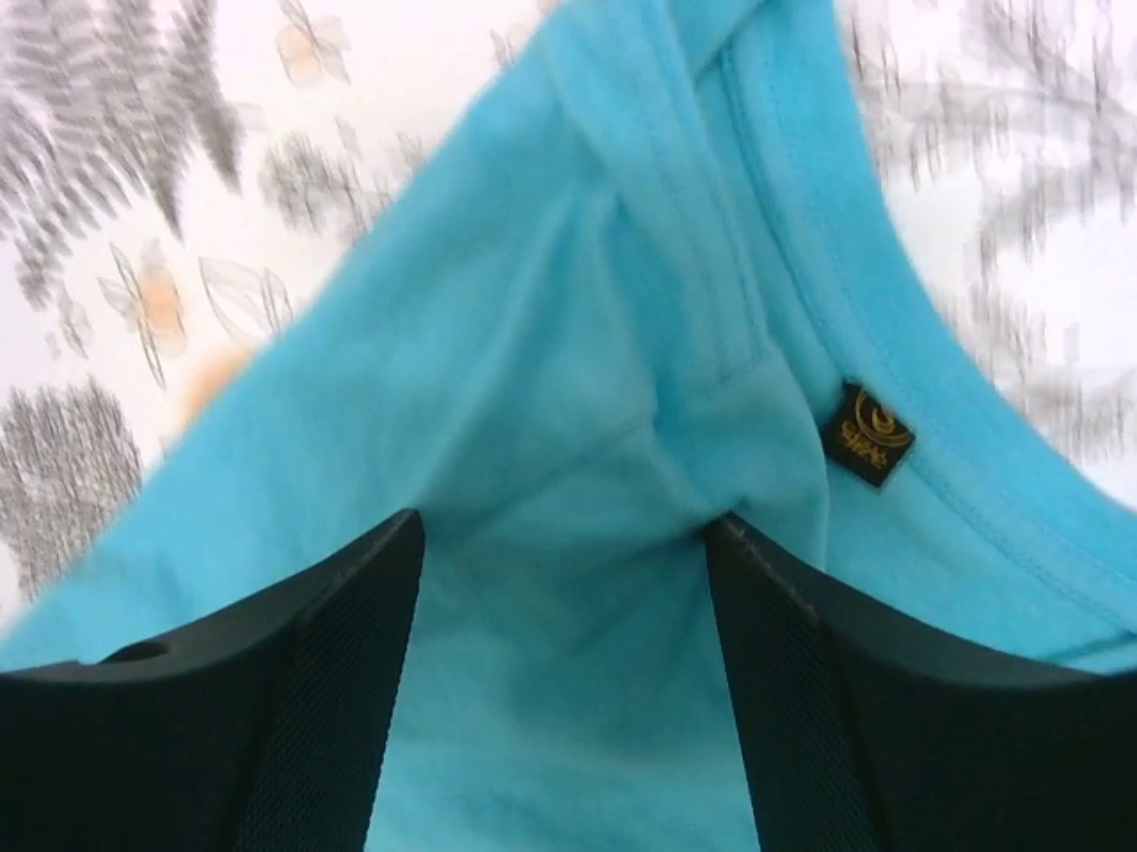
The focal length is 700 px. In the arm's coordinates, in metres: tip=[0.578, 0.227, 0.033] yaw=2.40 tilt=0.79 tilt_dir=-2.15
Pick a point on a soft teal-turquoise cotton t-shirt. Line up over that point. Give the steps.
Soft teal-turquoise cotton t-shirt: at (587, 347)
Going straight down, the gripper lands at: (562, 523)
Error right in the image ~ 0.006 m
Error up in the image ~ 0.037 m
Image right, in the arm's axes = (cos(yaw), sin(yaw)) = (cos(2.40), sin(2.40)) = (-0.737, 0.675)
Image up, in the arm's axes = (-sin(yaw), cos(yaw)) = (-0.675, -0.737)
Move = error right * image right + error up * image up = 0.006 * (-0.737, 0.675) + 0.037 * (-0.675, -0.737) = (-0.029, -0.023) m
Goal = tip + move = (0.578, 0.227) + (-0.029, -0.023) = (0.549, 0.204) m
Length of the move = sqrt((-0.029)**2 + (-0.023)**2) = 0.037 m
Lined up already (within 0.02 m)? 0.037 >= 0.02, so no
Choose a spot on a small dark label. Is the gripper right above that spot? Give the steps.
Small dark label: at (866, 439)
Going straight down, the gripper lands at: (562, 523)
Error right in the image ~ 0.062 m
Error up in the image ~ 0.019 m
Image right, in the arm's axes = (cos(yaw), sin(yaw)) = (cos(2.40), sin(2.40)) = (-0.737, 0.675)
Image up, in the arm's axes = (-sin(yaw), cos(yaw)) = (-0.675, -0.737)
Move = error right * image right + error up * image up = 0.062 * (-0.737, 0.675) + 0.019 * (-0.675, -0.737) = (-0.059, 0.028) m
Goal = tip + move = (0.578, 0.227) + (-0.059, 0.028) = (0.519, 0.255) m
Length of the move = sqrt((-0.059)**2 + 0.028**2) = 0.065 m
Lined up (within 0.02 m)? 0.065 >= 0.02, so no
